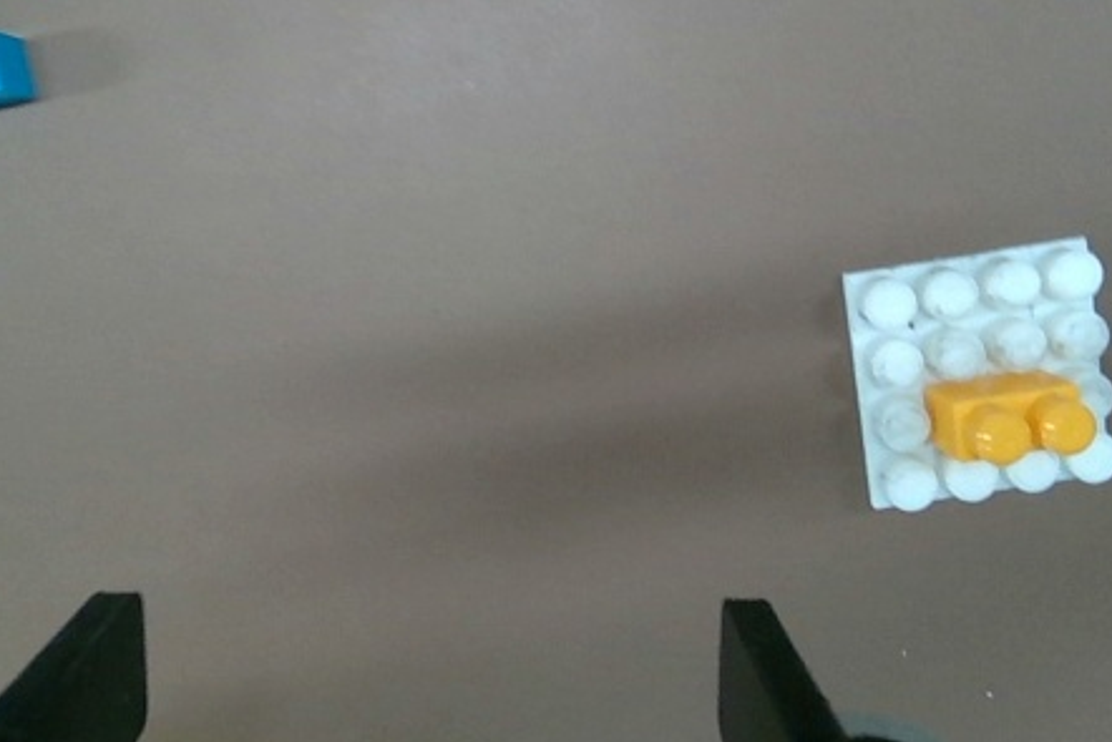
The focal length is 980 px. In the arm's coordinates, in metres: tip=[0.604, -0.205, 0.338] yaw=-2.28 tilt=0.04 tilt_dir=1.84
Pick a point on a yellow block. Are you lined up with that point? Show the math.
Yellow block: pixel (997, 416)
Going straight down, the gripper lands at: (494, 287)
Error right in the picture ≈ 0.239 m
Error up in the picture ≈ -0.057 m
Picture right, in the arm's axes = (cos(yaw), sin(yaw)) = (cos(-2.28), sin(-2.28)) = (-0.651, -0.759)
Picture up, in the arm's axes = (-sin(yaw), cos(yaw)) = (0.759, -0.651)
Move = error right * picture right + error up * picture up = 0.239 * (-0.651, -0.759) + (-0.057) * (0.759, -0.651) = (-0.199, -0.144) m
New position = tip + move = (0.604, -0.205) + (-0.199, -0.144) = (0.405, -0.349) m
Distance to move = sqrt((-0.199)^2 + (-0.144)^2) = 0.246 m
Lined up (within 0.02 m)? 0.246 >= 0.02, so no
